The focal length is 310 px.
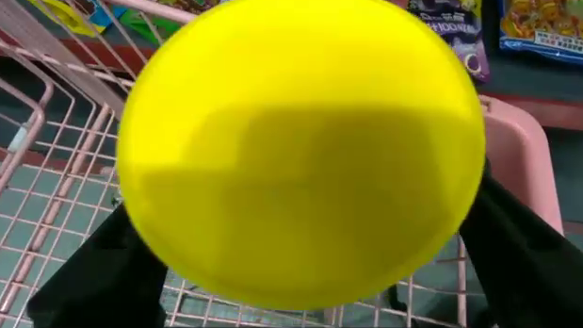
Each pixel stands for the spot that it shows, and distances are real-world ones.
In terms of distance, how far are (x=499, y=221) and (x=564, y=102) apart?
475mm

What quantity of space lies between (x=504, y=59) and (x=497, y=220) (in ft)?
1.506

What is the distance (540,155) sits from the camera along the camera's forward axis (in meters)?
0.152

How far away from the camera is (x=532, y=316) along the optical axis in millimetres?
72

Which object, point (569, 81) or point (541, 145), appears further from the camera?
point (569, 81)

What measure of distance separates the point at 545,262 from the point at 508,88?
17.34 inches

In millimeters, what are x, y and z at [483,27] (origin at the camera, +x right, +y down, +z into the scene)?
(289, -204, 453)

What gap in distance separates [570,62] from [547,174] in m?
0.401

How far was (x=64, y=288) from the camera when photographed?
0.068 metres

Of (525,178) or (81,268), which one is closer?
(81,268)

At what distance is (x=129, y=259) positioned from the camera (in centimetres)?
7.6

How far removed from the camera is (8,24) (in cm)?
21.4

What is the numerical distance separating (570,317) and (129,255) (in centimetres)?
10.0

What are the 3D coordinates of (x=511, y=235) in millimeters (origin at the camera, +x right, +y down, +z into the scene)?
(58, 19, 79)

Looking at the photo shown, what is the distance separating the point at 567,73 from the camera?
429mm

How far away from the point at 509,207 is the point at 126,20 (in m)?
0.475

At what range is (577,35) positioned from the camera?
420 mm

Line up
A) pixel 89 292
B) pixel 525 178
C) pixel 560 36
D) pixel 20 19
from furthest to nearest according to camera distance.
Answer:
1. pixel 560 36
2. pixel 20 19
3. pixel 525 178
4. pixel 89 292

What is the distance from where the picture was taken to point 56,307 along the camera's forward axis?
63 mm

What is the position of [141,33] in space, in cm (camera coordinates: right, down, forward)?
(-19.8, -17.3, 40.7)

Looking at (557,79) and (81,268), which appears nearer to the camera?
(81,268)

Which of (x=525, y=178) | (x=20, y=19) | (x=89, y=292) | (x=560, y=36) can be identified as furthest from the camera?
(x=560, y=36)

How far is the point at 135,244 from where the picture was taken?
8.0 centimetres
